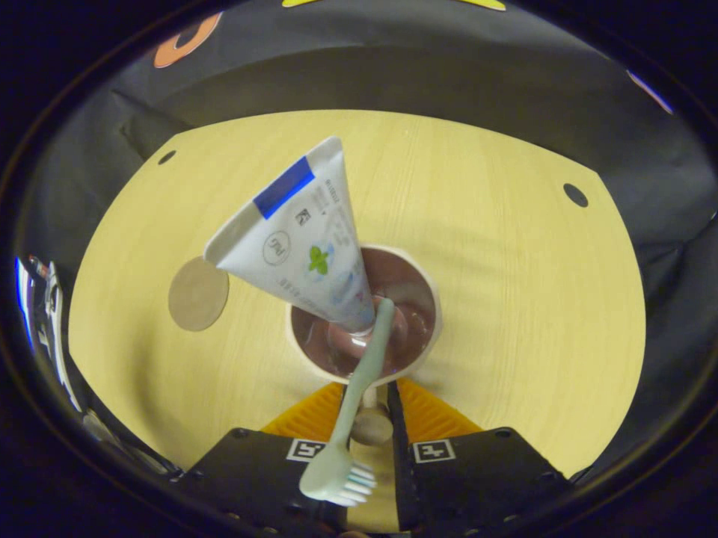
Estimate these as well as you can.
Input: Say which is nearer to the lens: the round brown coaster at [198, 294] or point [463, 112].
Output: The closer one is the round brown coaster at [198, 294].
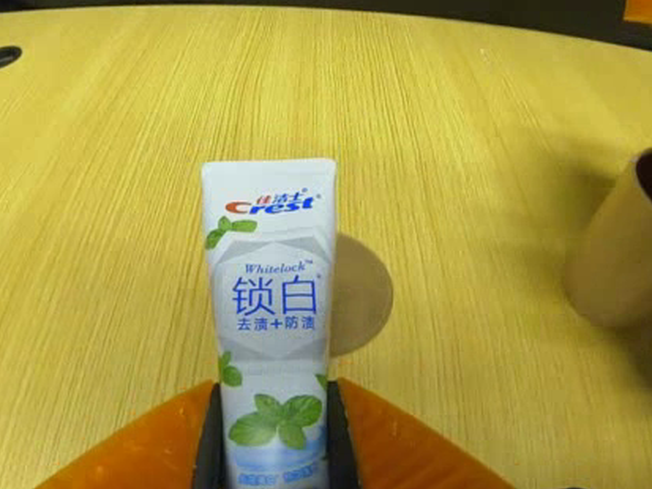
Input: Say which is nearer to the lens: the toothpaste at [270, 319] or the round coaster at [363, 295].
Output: The closer one is the toothpaste.
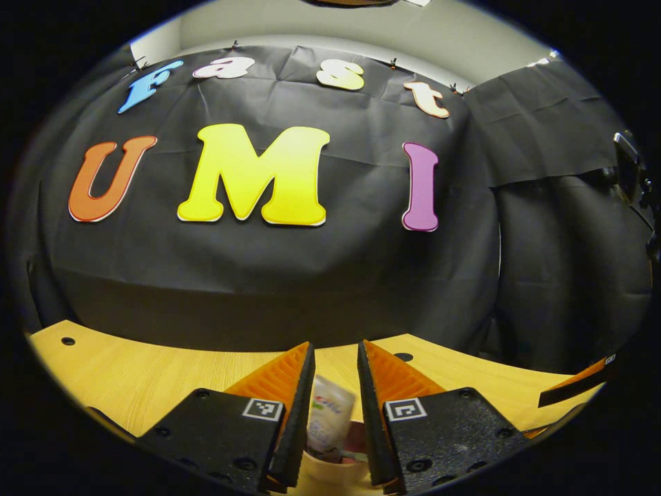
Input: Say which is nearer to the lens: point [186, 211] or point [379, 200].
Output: The closer one is point [186, 211].
